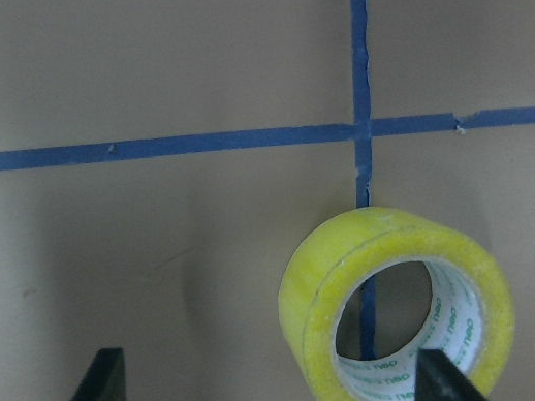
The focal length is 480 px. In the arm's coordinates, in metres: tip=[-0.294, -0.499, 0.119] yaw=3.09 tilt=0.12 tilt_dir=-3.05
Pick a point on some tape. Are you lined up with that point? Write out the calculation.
Tape: pixel (367, 396)
Where the gripper would land: (229, 271)
Offset right in the image ≈ 0.066 m
Offset up in the image ≈ -0.059 m
Image right, in the arm's axes = (cos(yaw), sin(yaw)) = (cos(3.09), sin(3.09)) = (-0.999, 0.052)
Image up, in the arm's axes = (-sin(yaw), cos(yaw)) = (-0.052, -0.999)
Move = offset right * image right + offset up * image up = 0.066 * (-0.999, 0.052) + (-0.059) * (-0.052, -0.999) = (-0.063, 0.062) m
New position = tip + move = (-0.294, -0.499) + (-0.063, 0.062) = (-0.357, -0.437) m
Distance to move = sqrt((-0.063)^2 + 0.062^2) = 0.088 m
Lined up (within 0.02 m)? 0.088 >= 0.02, so no
